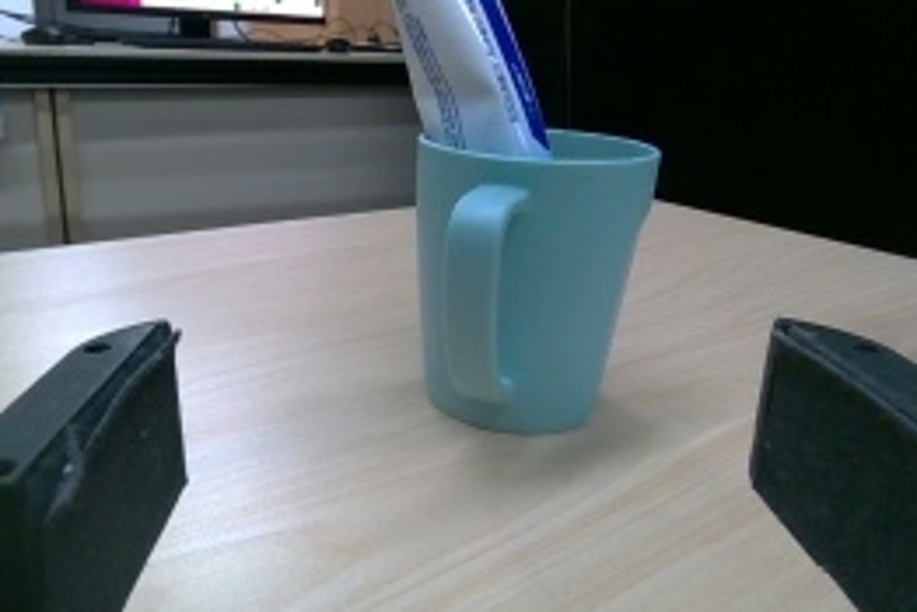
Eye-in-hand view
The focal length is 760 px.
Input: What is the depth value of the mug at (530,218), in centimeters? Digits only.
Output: 24.0
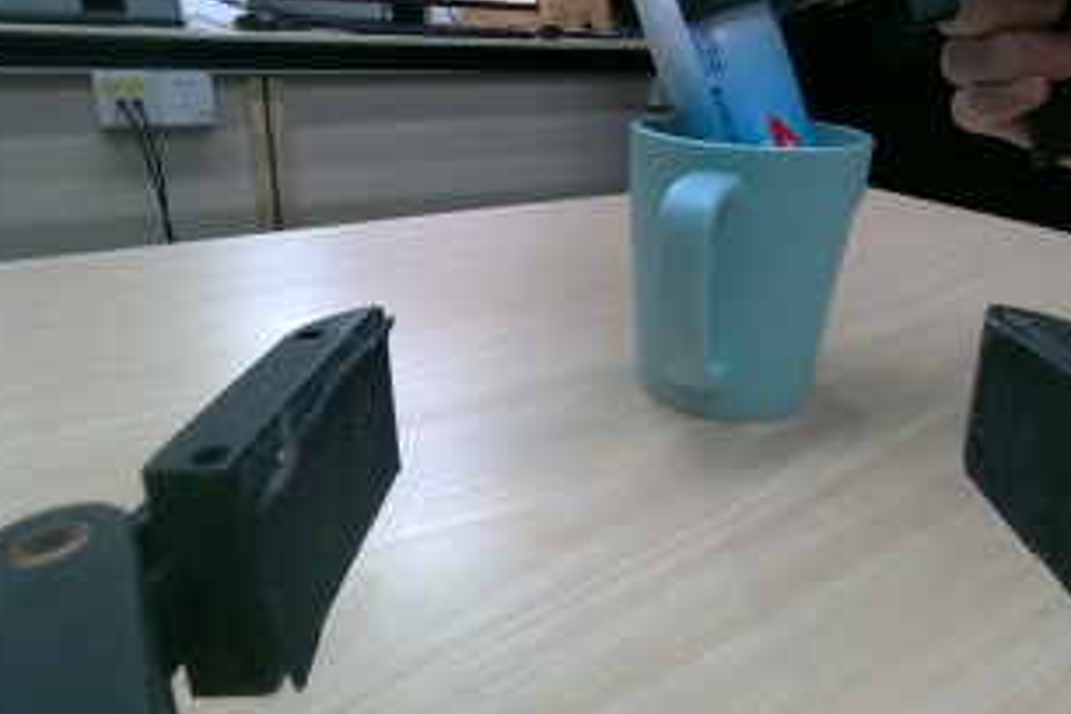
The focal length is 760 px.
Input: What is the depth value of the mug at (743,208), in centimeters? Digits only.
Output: 24.0
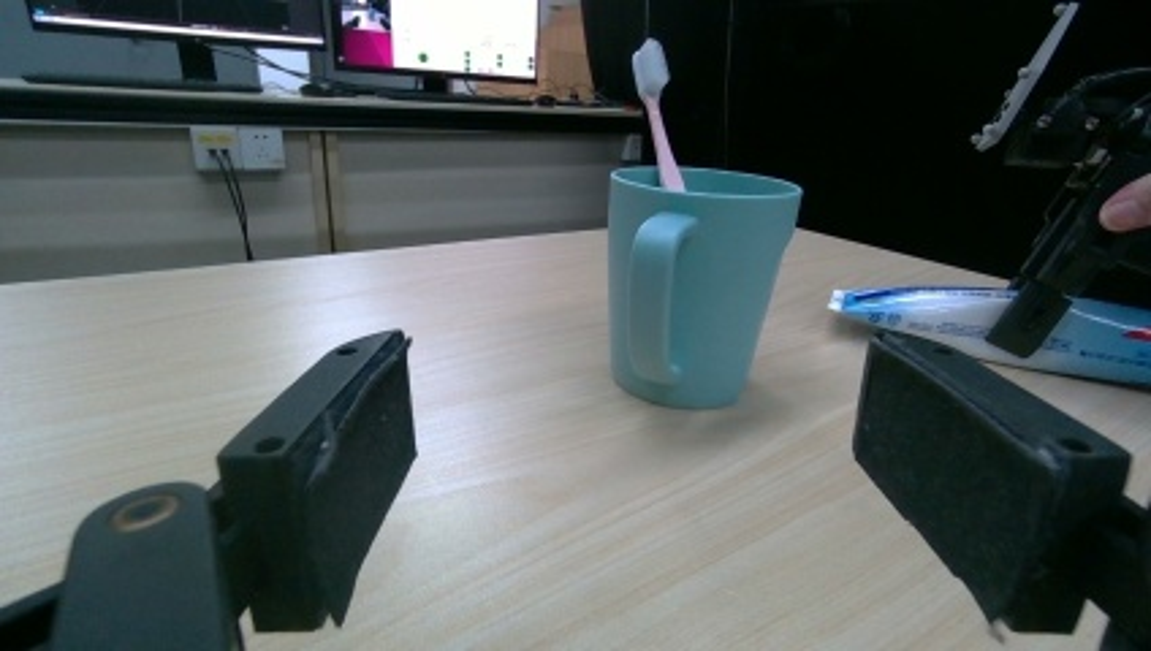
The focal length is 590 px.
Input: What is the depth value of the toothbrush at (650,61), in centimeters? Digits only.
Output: 30.7
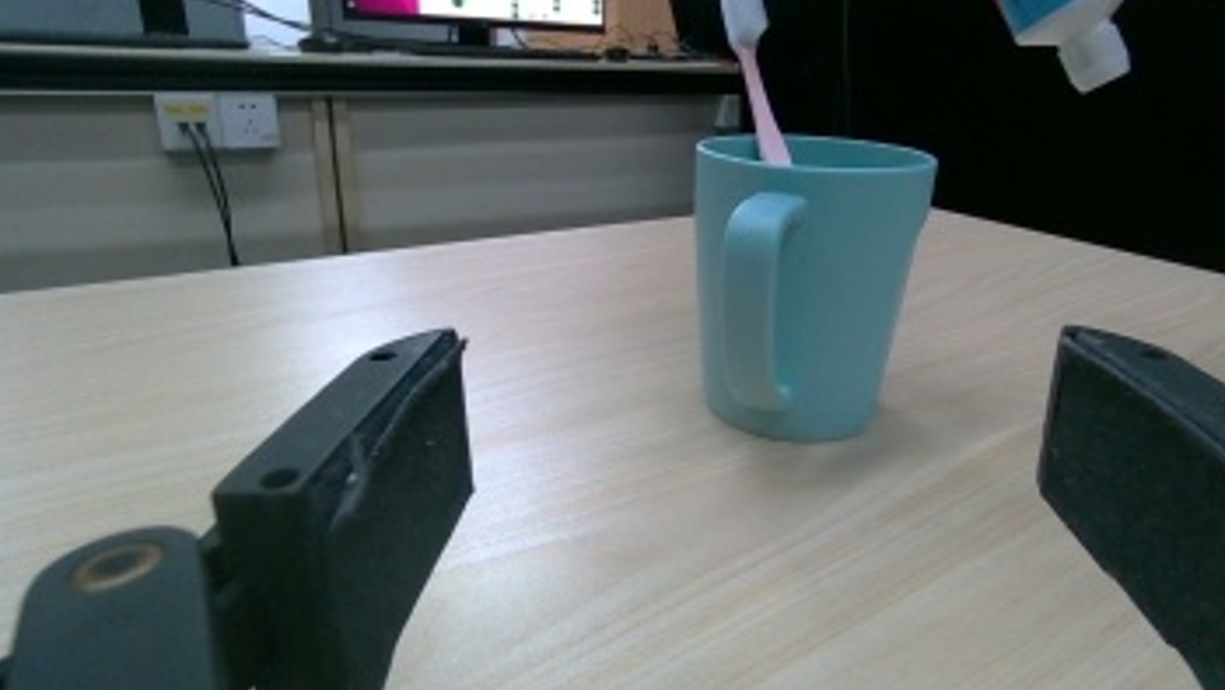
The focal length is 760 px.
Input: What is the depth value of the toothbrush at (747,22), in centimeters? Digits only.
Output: 31.1
